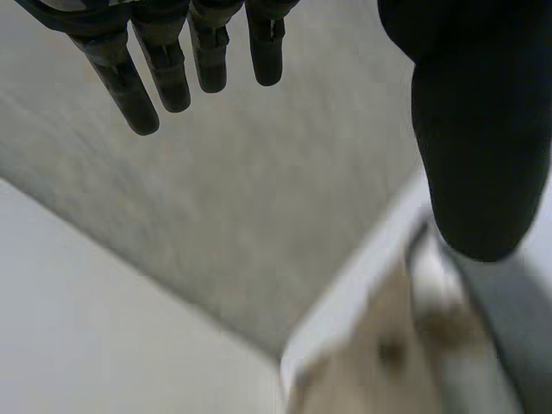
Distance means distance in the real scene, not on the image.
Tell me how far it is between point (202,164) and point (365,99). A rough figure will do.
29 centimetres.
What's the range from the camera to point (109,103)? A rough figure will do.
51 centimetres.
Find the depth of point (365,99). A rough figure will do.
56 centimetres.
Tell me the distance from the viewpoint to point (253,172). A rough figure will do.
55 centimetres.
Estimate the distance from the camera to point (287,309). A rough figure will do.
59 centimetres.
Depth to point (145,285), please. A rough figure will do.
54 centimetres.
